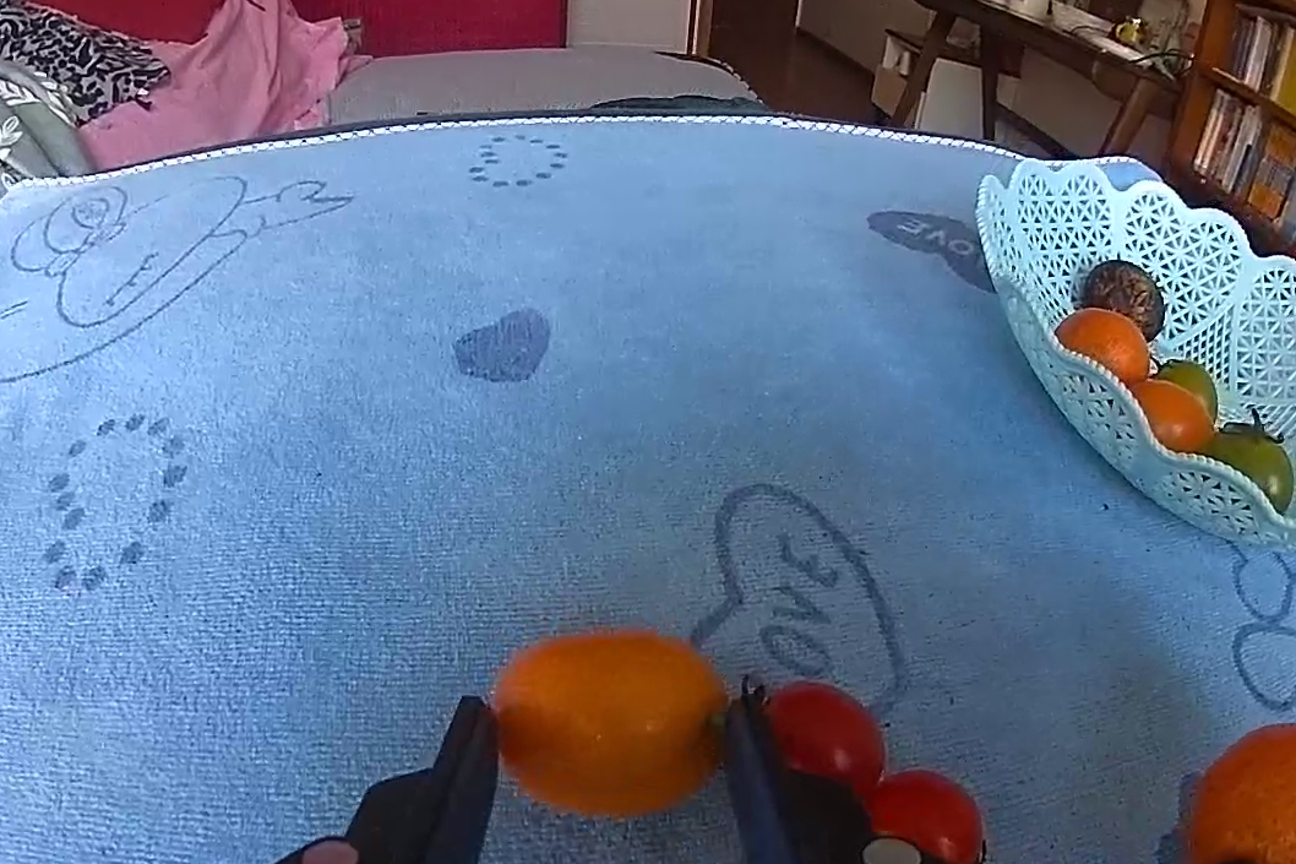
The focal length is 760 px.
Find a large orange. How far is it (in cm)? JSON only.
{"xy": [602, 717], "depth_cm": 11.9}
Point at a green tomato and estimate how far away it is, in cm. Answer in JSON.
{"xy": [1247, 451], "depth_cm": 16.3}
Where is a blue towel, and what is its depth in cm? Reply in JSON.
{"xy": [221, 468], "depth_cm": 19.4}
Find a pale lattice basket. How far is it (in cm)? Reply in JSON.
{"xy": [1241, 330], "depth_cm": 25.1}
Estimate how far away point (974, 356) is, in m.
0.256
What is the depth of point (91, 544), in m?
0.173
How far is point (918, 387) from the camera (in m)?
0.240
